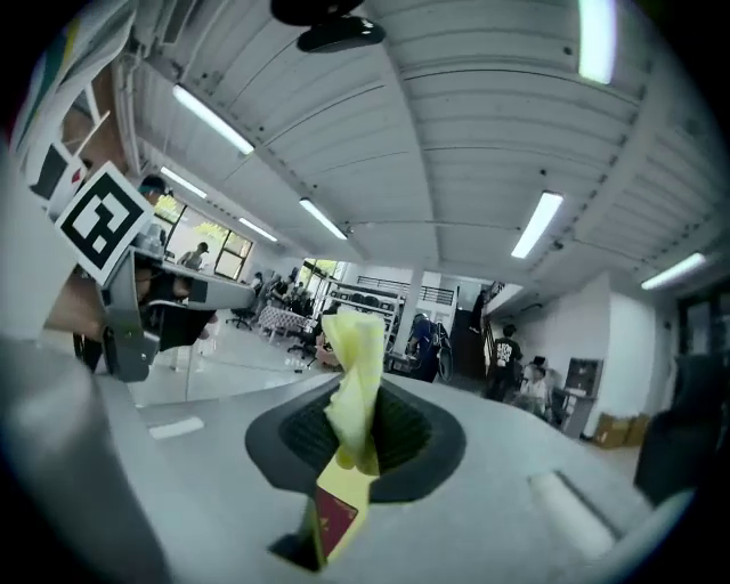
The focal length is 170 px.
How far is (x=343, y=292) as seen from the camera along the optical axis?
13.618ft

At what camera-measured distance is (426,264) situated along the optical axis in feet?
12.26

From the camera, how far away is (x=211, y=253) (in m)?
4.27

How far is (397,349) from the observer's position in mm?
3375

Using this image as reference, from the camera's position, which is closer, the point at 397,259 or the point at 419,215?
the point at 419,215

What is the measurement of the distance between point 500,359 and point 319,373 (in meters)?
3.05

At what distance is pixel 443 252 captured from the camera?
3.30 m

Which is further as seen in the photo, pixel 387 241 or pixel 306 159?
pixel 387 241

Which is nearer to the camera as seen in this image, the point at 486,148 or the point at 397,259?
the point at 486,148

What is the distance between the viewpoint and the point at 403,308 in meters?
3.69

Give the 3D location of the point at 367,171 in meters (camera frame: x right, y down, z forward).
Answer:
(0.077, -1.459, 1.928)

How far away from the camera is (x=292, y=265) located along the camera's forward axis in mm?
5582

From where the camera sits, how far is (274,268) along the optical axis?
5247 millimetres

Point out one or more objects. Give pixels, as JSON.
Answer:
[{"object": "book", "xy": [330, 525]}, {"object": "cloth", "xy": [353, 383]}]

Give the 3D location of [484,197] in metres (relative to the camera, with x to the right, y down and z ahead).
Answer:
(1.470, -1.075, 1.671)

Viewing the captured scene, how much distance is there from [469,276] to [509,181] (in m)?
2.26

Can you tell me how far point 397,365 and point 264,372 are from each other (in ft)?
7.60

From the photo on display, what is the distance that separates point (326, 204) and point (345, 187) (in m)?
0.67
